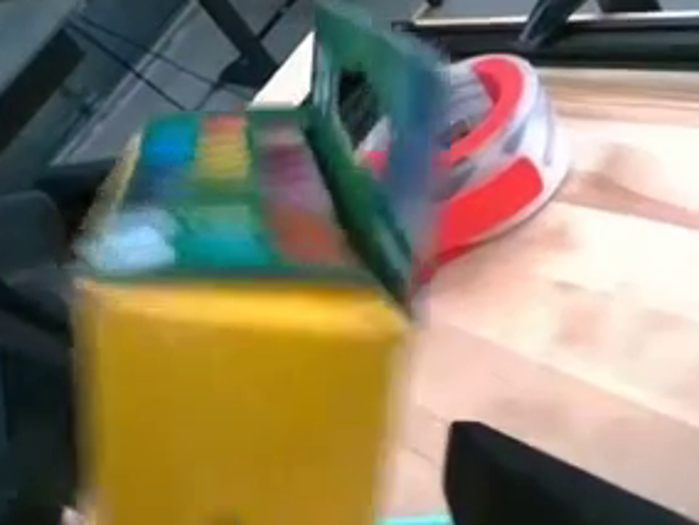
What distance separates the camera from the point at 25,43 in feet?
2.825

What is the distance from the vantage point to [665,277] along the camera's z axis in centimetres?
39.7

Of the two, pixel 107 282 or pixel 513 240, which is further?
pixel 513 240

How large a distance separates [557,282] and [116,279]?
0.385 metres

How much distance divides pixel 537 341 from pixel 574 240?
0.207ft

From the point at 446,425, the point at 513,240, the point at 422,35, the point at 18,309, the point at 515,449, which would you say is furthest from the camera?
the point at 422,35

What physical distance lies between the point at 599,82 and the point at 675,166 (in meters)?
0.094

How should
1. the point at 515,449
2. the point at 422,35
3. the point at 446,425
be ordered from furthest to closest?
the point at 422,35 → the point at 446,425 → the point at 515,449

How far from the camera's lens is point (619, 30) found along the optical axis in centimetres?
51.3

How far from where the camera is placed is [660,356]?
14.61 inches

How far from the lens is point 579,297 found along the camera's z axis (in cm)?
41.4

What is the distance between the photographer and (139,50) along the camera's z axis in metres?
3.360

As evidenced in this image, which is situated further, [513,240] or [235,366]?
[513,240]

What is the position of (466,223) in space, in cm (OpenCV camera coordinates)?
(6.0, -2.0, 45.2)

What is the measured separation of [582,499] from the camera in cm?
8.4

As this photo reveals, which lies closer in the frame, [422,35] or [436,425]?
[436,425]

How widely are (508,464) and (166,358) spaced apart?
0.049 metres

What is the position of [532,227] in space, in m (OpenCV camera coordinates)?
(0.095, -0.017, 0.461)

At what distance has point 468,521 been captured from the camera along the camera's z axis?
0.333ft

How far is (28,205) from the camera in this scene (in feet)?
0.553

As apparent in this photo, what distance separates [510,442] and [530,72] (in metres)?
0.389

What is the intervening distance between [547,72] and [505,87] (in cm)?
9.3

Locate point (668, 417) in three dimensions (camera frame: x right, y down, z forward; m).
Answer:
(0.126, 0.064, 0.350)
